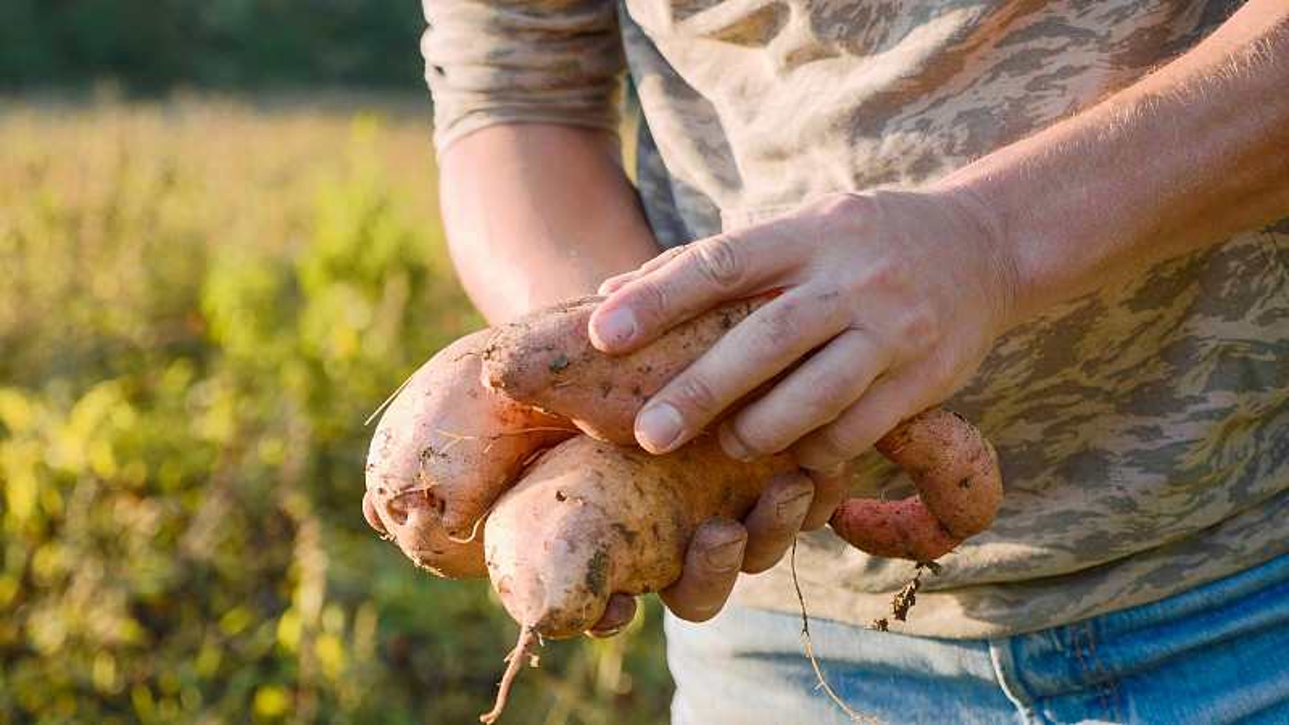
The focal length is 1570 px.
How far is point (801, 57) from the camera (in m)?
0.647
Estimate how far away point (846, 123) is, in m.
0.632
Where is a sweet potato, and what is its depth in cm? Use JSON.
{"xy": [630, 377], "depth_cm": 58.2}
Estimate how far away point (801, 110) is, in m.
0.646
